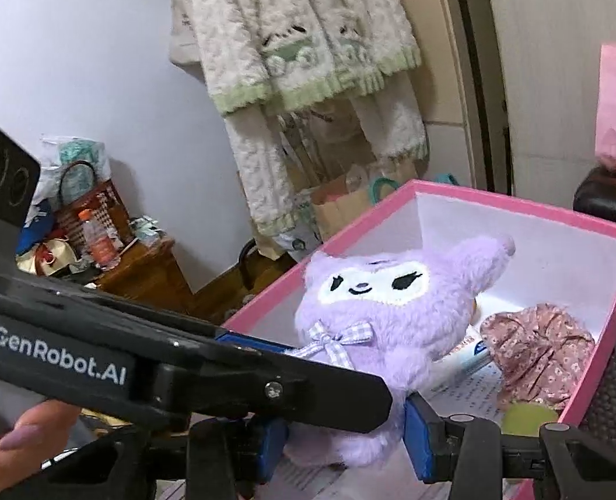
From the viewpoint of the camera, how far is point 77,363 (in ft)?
0.267

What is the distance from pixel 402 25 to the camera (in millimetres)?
989

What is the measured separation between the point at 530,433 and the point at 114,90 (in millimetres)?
1443

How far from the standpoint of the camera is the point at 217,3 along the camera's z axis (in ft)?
2.632

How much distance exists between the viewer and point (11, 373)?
7.7cm

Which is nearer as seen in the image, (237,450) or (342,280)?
(237,450)

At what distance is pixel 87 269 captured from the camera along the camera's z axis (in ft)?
3.527

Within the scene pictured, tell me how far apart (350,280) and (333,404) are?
0.059m

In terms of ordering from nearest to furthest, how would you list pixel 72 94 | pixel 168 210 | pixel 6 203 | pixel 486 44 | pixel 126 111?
pixel 6 203
pixel 486 44
pixel 72 94
pixel 126 111
pixel 168 210

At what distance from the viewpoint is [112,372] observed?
82 millimetres

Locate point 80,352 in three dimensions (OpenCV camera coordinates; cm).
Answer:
(-4.9, 2.0, 8.2)

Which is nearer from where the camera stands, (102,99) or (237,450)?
(237,450)

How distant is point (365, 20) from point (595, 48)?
1.835 feet

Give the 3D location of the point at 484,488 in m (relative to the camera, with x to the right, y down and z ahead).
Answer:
(0.030, 0.040, 0.061)

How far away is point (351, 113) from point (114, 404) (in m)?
1.340

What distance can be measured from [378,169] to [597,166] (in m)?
0.592

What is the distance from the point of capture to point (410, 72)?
3.853 ft

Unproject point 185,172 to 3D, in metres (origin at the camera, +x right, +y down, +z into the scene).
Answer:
(-0.436, -0.282, 1.501)

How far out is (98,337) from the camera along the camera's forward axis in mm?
82

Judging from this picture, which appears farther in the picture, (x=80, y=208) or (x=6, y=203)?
(x=80, y=208)

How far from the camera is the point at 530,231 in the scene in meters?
0.309

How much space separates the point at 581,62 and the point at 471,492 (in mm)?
1001

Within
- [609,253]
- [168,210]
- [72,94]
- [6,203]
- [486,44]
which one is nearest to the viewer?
[6,203]
